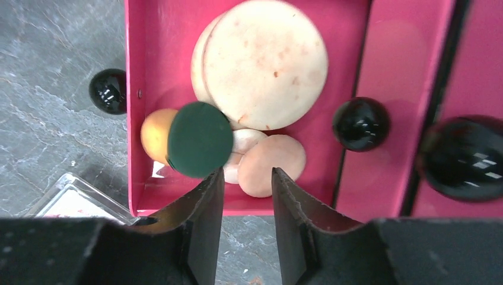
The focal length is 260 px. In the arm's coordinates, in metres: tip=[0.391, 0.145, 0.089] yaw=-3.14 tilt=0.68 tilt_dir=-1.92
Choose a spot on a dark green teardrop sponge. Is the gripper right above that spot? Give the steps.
Dark green teardrop sponge: pixel (200, 138)
Going straight down, the gripper lands at: (232, 151)
Gap right in the picture ≈ -0.024 m
Gap up in the picture ≈ 0.014 m
Picture right, in the arm's axes = (cos(yaw), sin(yaw)) = (cos(-3.14), sin(-3.14)) = (-1.000, -0.002)
Picture up, in the arm's axes = (-sin(yaw), cos(yaw)) = (0.002, -1.000)
Move = gap right × picture right + gap up × picture up = -0.024 × (-1.000, -0.002) + 0.014 × (0.002, -1.000) = (0.024, -0.014) m
Goal = tip + move = (0.391, 0.145) + (0.024, -0.014) = (0.415, 0.131) m
Length of the move = √(0.024² + (-0.014)²) = 0.028 m
Lined up (within 0.02 m)? 0.028 ≥ 0.02, so no
